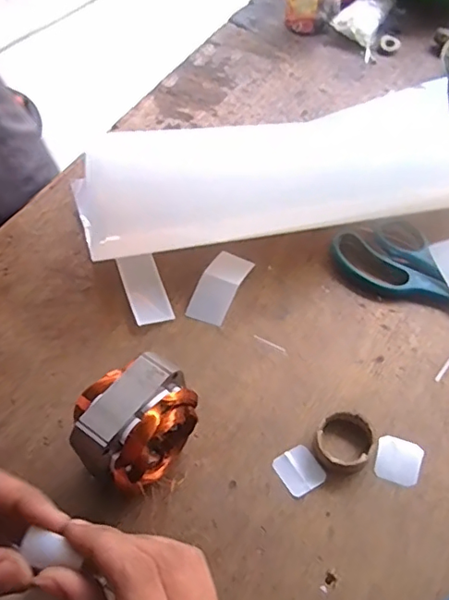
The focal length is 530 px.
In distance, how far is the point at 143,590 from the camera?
21.8cm

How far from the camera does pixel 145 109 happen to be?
62.2 centimetres

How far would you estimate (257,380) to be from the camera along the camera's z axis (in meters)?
0.415

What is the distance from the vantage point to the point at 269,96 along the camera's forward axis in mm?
631

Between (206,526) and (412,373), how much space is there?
19.8cm

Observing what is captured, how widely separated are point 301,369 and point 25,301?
246 millimetres

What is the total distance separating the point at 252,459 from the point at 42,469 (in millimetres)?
153

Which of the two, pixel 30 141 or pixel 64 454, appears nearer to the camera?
pixel 64 454

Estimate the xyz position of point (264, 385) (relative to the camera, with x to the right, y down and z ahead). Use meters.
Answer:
(0.031, 0.067, 0.412)

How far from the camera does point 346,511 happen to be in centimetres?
35.0

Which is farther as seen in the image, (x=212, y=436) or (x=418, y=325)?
(x=418, y=325)

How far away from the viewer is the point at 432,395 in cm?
40.1

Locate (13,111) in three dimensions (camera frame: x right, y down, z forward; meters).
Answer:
(-0.211, -0.186, 0.551)

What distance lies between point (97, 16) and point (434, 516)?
219.3 cm

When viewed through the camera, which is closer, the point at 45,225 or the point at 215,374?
the point at 215,374

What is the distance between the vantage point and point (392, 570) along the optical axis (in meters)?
0.328

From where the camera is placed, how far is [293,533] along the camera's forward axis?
34.3 cm

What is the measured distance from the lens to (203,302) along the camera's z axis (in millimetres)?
452

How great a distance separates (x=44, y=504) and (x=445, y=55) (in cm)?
63.3

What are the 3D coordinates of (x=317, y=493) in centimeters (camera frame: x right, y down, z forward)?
(6.4, 13.4, 35.8)

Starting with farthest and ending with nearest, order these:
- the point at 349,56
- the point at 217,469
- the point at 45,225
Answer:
1. the point at 349,56
2. the point at 45,225
3. the point at 217,469

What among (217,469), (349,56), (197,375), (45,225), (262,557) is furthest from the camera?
(349,56)

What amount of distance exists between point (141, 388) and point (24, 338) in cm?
16.8
